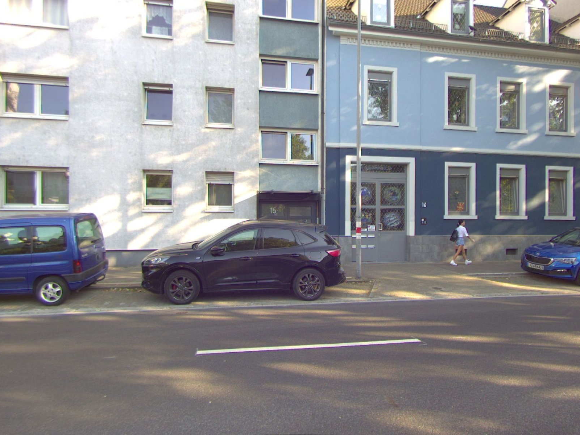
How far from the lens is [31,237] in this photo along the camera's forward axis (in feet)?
28.1

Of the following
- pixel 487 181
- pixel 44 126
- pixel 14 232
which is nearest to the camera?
pixel 14 232

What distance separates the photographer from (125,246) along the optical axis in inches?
462

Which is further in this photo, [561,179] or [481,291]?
[561,179]

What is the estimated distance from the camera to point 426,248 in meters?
13.4

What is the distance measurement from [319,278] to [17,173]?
1049cm

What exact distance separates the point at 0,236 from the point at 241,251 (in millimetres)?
4841

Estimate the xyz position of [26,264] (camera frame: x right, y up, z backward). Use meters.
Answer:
(-5.19, -0.89, -7.15)

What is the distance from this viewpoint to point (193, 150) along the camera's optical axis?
39.5ft

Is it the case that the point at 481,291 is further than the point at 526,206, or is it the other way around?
the point at 526,206

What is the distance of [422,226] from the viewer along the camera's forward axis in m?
13.5

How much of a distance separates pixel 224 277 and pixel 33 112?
8.96 metres

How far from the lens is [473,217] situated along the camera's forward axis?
1382 cm

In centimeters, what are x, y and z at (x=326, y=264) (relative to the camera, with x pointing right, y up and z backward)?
(80, -99, -781)

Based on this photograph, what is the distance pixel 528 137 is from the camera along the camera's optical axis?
14.2 metres

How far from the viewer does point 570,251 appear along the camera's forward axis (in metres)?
9.58

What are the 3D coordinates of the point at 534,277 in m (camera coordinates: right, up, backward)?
(7.05, -1.65, -10.12)

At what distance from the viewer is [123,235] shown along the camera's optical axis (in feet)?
38.5

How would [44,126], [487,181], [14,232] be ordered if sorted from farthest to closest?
[487,181] → [44,126] → [14,232]

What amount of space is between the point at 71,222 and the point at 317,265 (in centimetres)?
522

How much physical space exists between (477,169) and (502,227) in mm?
2503

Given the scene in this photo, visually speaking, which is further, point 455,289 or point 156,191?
point 156,191

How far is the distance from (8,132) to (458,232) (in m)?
15.0
